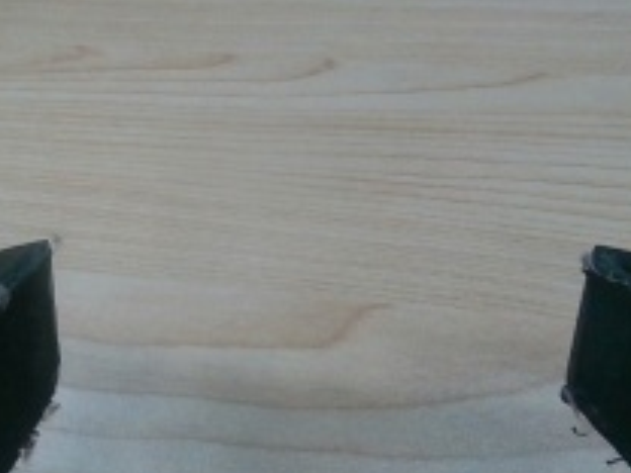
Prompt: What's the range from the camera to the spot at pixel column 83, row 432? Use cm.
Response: 12.6 centimeters.

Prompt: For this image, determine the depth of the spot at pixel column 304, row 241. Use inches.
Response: 6.5 inches.

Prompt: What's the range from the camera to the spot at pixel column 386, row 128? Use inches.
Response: 7.7 inches.

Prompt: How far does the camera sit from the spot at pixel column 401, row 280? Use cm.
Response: 15.8 centimeters.

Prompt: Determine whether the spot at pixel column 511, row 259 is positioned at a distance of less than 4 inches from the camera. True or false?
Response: False.

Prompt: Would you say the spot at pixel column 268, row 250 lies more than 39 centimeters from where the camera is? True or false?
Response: False.

